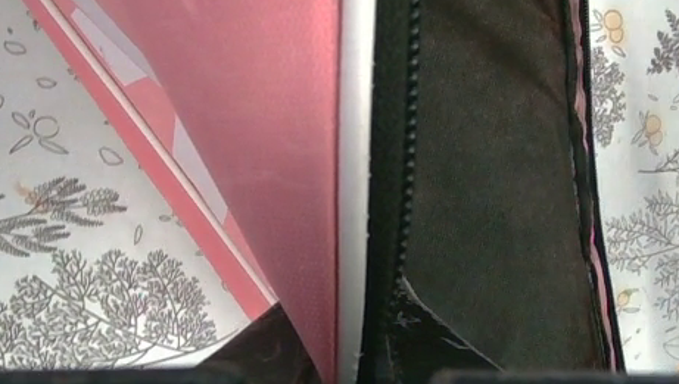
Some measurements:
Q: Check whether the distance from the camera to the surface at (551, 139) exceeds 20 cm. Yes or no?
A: Yes.
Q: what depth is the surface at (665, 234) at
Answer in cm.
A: 34 cm.
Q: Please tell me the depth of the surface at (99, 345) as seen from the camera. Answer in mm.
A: 251 mm.
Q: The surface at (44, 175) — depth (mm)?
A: 235 mm.
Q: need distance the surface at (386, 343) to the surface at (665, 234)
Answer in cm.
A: 30 cm.
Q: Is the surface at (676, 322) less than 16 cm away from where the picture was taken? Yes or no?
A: No.
